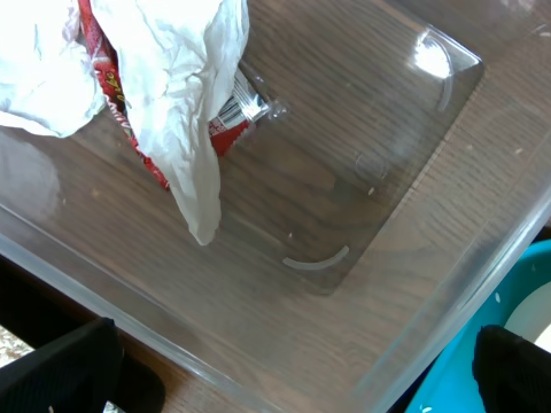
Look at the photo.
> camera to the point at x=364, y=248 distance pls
212 mm
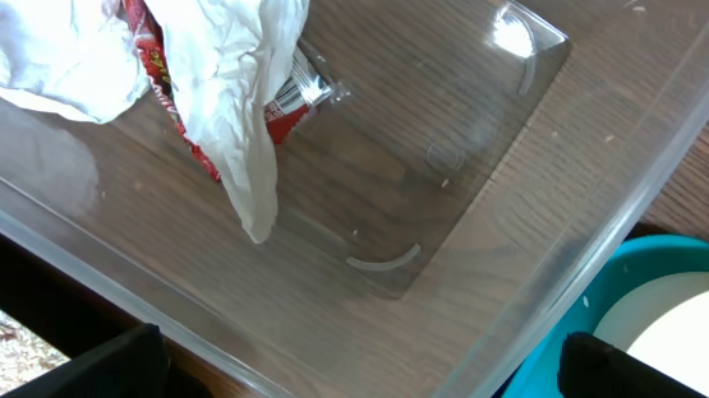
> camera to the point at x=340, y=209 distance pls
215 mm
